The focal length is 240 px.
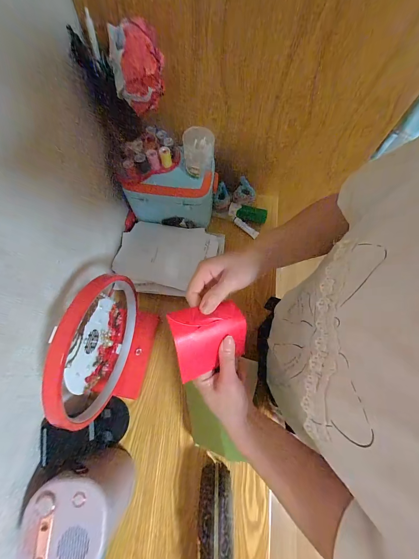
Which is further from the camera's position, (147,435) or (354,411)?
(147,435)

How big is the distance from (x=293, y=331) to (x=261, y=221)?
0.404 meters

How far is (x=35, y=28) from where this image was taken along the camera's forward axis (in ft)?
1.209

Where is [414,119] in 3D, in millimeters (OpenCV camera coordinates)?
(398, -311, 467)

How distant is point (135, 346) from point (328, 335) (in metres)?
0.403

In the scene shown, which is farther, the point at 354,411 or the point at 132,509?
the point at 132,509

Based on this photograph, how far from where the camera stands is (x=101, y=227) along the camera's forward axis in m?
0.655

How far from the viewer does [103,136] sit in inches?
19.58

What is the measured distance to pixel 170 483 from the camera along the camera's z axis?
0.489 metres

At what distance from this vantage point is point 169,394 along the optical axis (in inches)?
21.78

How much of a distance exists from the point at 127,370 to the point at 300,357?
36.3cm

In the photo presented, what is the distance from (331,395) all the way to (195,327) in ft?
0.503

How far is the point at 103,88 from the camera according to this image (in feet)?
1.380

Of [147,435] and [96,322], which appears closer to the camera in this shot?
[96,322]

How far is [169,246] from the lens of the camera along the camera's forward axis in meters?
0.630

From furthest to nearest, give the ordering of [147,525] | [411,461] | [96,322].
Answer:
[147,525], [96,322], [411,461]

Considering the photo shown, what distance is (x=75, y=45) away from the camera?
0.376m

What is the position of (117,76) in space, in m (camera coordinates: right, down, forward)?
(-0.148, -0.327, 0.388)

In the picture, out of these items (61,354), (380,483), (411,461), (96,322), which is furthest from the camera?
(96,322)

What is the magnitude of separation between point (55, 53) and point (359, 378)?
0.624m

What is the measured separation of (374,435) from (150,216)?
0.589 meters

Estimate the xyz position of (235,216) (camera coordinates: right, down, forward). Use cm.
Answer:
(7.3, -17.9, 68.0)

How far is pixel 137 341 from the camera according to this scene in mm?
534
